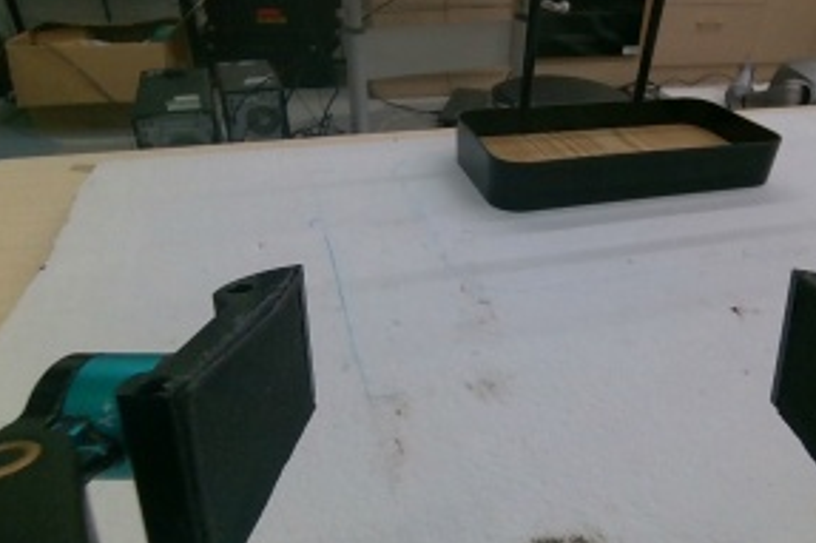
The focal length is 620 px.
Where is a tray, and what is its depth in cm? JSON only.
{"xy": [561, 166], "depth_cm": 35.0}
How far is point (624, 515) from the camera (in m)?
0.188
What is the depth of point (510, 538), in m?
0.180
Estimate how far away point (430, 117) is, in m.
2.471
